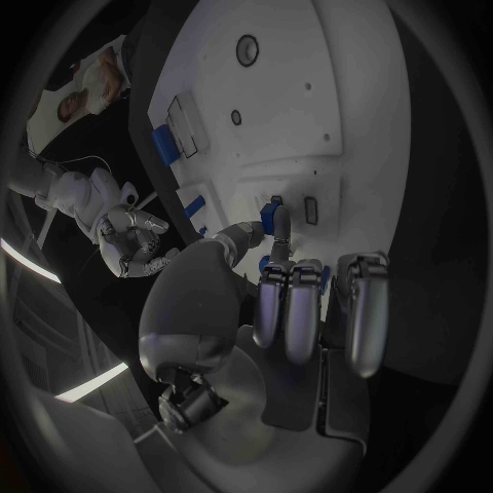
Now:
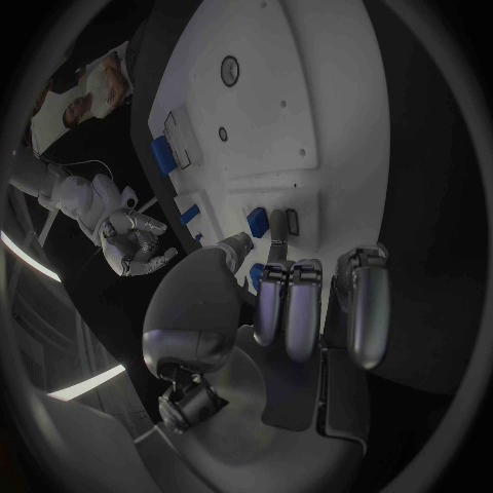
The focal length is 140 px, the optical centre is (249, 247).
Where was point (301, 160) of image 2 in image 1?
[325, 145]
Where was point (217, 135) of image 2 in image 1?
[229, 118]
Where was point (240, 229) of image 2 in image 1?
[251, 219]
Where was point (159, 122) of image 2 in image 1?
[161, 111]
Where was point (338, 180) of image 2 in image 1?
[360, 168]
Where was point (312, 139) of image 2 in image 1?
[337, 124]
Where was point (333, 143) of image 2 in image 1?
[356, 130]
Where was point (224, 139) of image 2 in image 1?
[237, 123]
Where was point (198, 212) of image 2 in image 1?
[204, 203]
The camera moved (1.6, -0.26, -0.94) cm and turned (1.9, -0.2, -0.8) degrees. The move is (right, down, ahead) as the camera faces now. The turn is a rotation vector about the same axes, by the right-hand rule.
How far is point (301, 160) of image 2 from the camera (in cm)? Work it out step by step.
Same point in image 1: (325, 145)
Lens distortion: too large to triangulate
Estimated depth ≈ 9.2 cm
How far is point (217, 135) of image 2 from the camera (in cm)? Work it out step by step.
Same point in image 1: (229, 118)
Lens distortion: too large to triangulate
Estimated depth ≈ 13.0 cm
